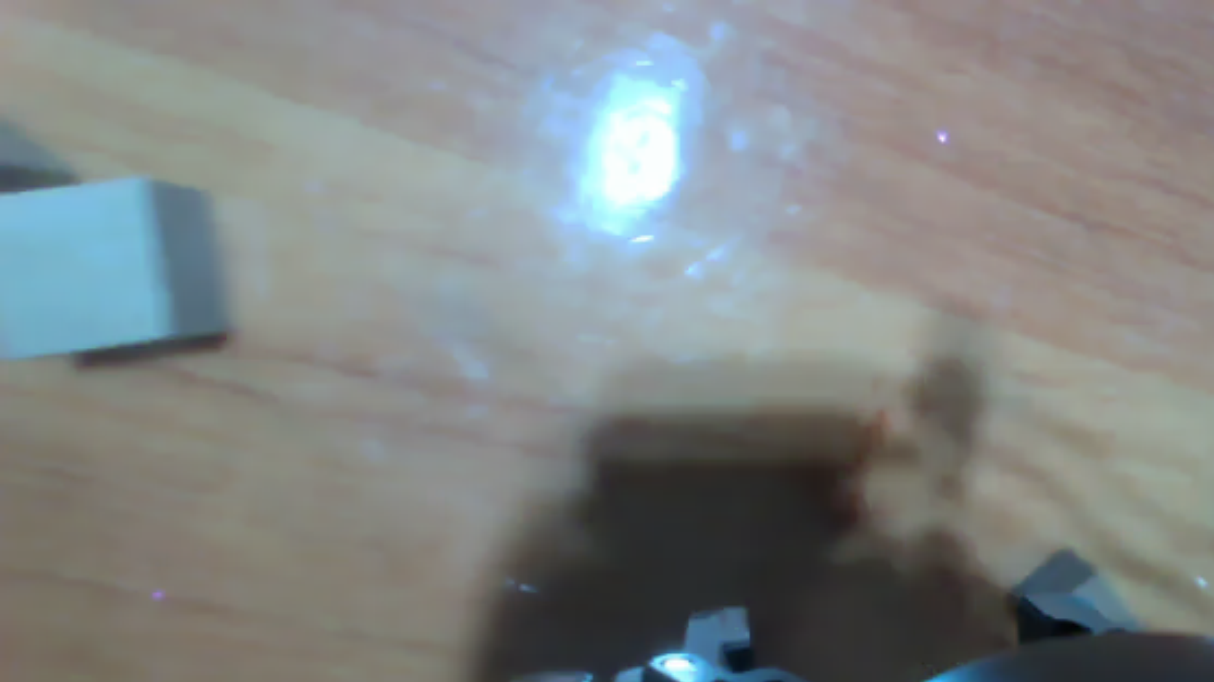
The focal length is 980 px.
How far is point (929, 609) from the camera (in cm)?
33.6
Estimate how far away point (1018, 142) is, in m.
0.323
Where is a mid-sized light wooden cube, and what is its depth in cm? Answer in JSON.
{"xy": [66, 308], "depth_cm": 28.7}
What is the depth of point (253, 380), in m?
0.311
